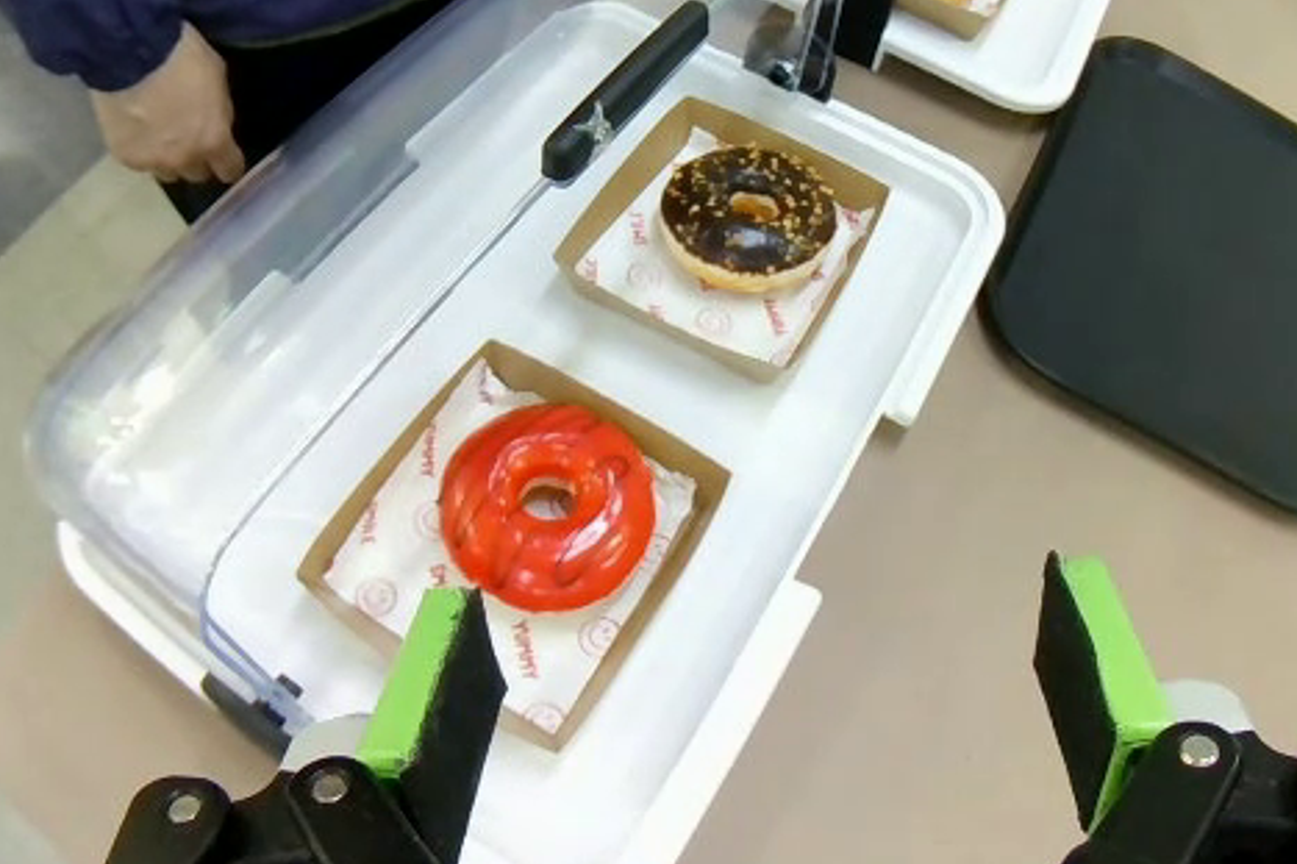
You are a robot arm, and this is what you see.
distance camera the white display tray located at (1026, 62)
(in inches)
26.1 in from the camera.
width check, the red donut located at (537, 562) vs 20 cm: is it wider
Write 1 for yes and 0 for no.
0
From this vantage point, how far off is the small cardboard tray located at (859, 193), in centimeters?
Maybe 55.6 cm.
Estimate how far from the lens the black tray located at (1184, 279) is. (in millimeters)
Depth: 572 mm.
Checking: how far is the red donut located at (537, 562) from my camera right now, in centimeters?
It's 38.4 cm away.
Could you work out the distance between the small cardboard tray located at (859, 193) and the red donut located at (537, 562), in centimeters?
About 28.2 cm.
